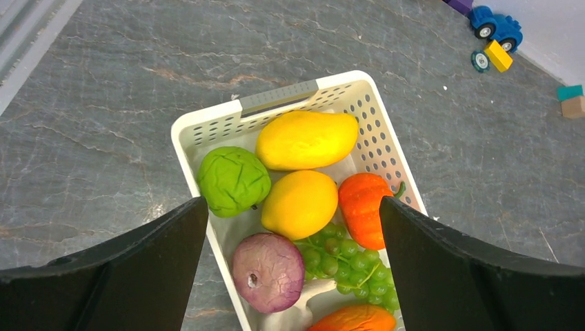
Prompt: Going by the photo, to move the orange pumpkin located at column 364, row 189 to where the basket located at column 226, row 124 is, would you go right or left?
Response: Left

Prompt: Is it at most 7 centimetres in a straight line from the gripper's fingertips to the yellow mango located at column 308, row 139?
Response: Nope

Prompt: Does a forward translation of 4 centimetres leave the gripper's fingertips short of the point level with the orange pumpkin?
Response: Yep

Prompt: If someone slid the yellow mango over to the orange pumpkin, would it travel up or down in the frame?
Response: Down

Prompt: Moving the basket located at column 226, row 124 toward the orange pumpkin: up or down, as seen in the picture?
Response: Down

